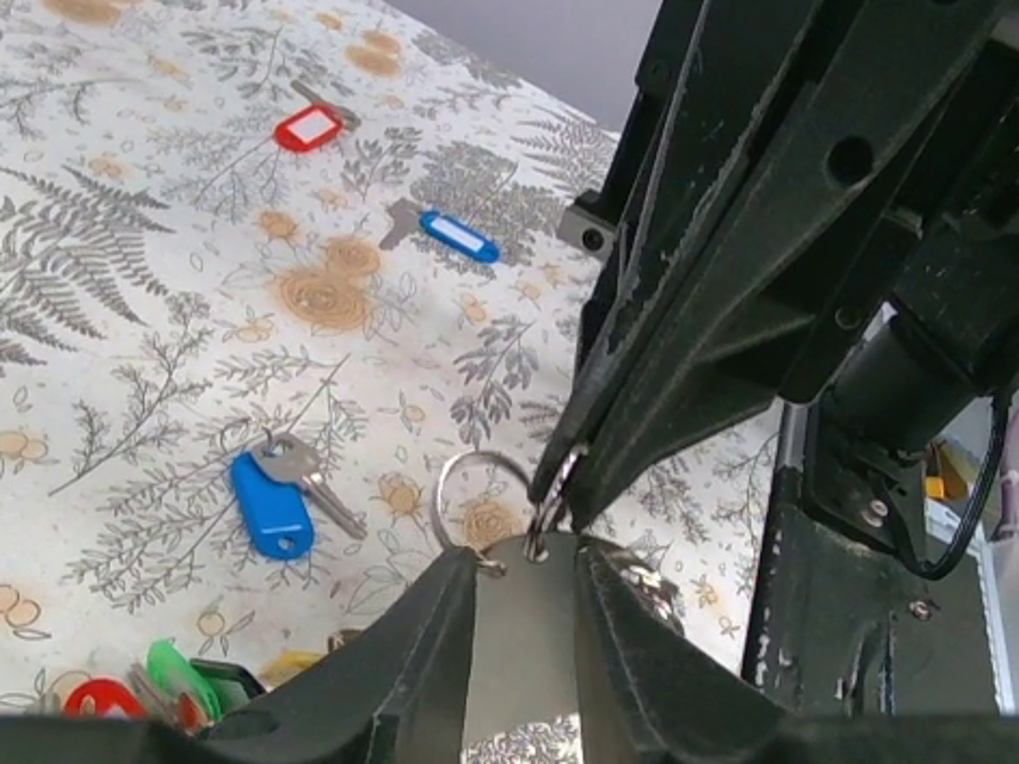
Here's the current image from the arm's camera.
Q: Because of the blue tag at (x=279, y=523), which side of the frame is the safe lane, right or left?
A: Right.
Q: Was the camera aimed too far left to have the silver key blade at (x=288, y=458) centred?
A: No.
